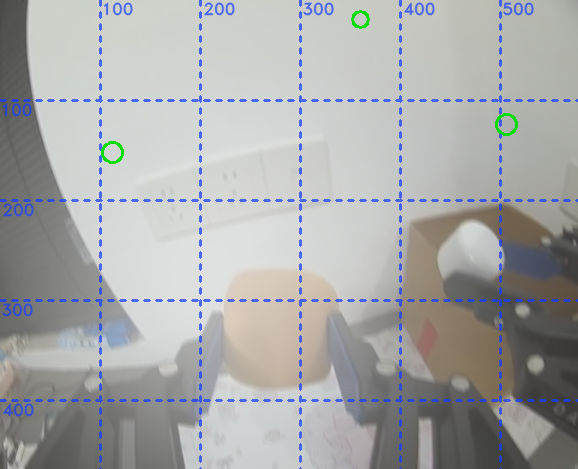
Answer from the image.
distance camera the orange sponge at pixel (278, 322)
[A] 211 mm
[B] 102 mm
B
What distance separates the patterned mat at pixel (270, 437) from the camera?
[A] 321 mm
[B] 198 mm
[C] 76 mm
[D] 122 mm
A
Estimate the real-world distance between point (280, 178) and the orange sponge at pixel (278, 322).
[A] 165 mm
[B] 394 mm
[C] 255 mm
C
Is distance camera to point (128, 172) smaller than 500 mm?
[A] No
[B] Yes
B
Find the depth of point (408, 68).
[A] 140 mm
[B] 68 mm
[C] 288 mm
C
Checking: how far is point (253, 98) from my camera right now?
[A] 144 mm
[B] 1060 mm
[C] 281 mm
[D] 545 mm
C
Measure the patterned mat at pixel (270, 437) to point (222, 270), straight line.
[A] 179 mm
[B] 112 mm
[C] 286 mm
C
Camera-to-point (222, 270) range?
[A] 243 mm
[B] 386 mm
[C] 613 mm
B
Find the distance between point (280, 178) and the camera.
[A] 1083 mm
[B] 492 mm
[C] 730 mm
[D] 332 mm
D
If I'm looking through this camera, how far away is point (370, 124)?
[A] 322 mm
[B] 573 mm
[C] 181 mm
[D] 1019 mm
A
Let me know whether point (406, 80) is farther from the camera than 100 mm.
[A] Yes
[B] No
A
